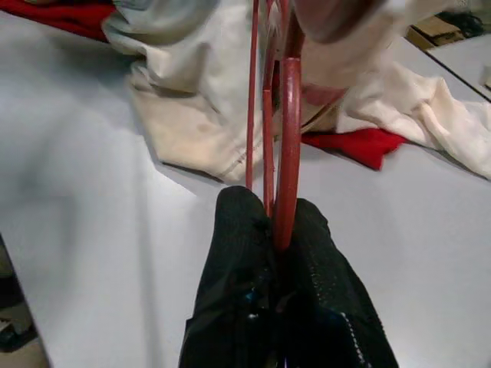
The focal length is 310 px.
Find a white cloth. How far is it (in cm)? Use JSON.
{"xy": [396, 100], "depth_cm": 39.0}
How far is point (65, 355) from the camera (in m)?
0.168
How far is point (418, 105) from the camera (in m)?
0.404
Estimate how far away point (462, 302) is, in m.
0.266
